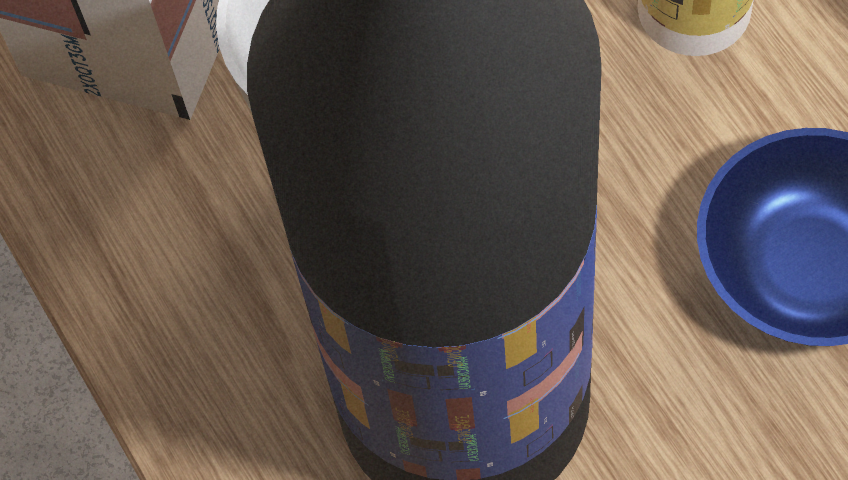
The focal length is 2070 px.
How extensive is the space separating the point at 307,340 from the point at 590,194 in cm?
21.4

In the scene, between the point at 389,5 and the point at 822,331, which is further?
the point at 822,331

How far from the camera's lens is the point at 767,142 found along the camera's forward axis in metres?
0.73

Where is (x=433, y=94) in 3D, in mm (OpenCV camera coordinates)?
(2, -33, 472)

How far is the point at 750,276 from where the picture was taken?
73.0 centimetres

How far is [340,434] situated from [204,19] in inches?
6.39

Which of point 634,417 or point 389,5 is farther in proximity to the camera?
point 634,417

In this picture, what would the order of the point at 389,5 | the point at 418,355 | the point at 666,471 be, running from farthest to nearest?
1. the point at 666,471
2. the point at 418,355
3. the point at 389,5

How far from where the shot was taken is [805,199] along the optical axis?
2.433ft

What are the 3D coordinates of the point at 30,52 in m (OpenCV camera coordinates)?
(-0.145, -0.069, 0.766)

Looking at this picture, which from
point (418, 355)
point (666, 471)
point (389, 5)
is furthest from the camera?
point (666, 471)

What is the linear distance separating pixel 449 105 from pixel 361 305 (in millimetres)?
93

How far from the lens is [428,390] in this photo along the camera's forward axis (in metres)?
0.59

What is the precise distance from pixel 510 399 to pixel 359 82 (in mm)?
166

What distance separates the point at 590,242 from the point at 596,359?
157 mm

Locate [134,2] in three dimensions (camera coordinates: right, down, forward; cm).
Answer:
(-9.8, -8.1, 70.3)

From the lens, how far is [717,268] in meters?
0.72

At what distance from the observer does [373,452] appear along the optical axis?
67.4 centimetres

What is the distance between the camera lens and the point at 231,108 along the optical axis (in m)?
0.78

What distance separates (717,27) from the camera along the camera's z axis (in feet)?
2.48

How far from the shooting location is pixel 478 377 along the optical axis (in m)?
0.59

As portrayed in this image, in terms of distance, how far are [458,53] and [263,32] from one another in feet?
0.21
